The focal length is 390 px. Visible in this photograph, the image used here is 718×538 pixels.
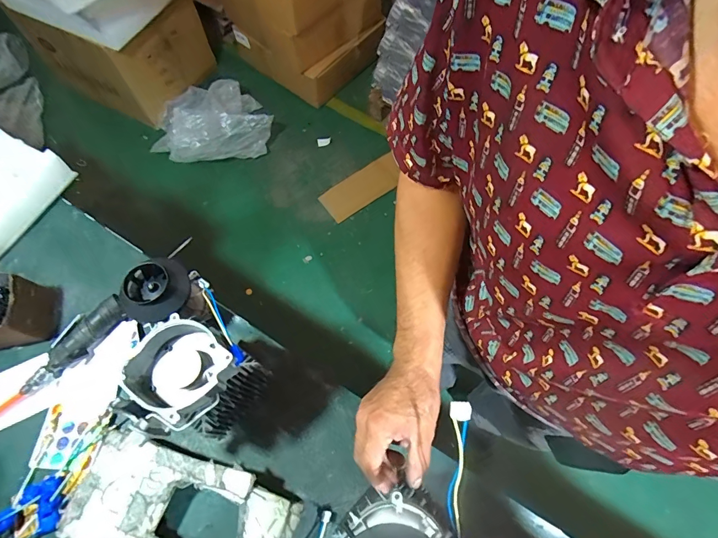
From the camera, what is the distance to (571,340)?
0.30 metres

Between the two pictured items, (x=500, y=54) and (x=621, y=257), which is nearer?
(x=621, y=257)

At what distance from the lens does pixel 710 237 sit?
168 millimetres

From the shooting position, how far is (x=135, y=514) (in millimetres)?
545

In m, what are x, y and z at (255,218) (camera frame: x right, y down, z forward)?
(-0.423, -0.207, 1.595)

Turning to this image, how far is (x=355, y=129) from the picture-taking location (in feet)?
6.23

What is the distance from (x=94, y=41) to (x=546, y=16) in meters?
1.62

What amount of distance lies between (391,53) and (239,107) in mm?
767

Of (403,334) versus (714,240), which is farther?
(403,334)

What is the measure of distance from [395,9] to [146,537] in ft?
5.43

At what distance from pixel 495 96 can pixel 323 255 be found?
1351 millimetres

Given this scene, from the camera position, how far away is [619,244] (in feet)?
0.66

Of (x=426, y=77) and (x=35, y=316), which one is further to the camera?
(x=35, y=316)

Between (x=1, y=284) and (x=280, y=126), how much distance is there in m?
1.33

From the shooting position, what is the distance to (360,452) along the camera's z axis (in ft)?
1.39

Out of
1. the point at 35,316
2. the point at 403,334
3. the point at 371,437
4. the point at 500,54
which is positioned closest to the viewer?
the point at 500,54

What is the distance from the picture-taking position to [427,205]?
42.4cm

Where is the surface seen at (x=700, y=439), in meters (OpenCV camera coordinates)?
(0.210, 0.105, 0.240)

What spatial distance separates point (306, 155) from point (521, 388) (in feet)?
5.19

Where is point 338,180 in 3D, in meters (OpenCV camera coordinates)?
(-0.091, -0.399, 1.755)

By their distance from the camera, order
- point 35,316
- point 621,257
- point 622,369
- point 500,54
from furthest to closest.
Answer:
point 35,316 > point 622,369 > point 500,54 > point 621,257

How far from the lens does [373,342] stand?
1418mm

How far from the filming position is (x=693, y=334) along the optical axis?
20.2cm
